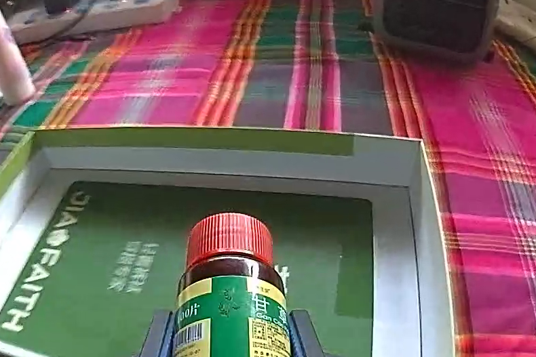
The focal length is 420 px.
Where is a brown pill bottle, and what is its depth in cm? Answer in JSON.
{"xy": [231, 330], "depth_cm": 9.4}
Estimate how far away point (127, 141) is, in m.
0.243
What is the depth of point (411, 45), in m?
0.330
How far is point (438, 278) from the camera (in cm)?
15.5
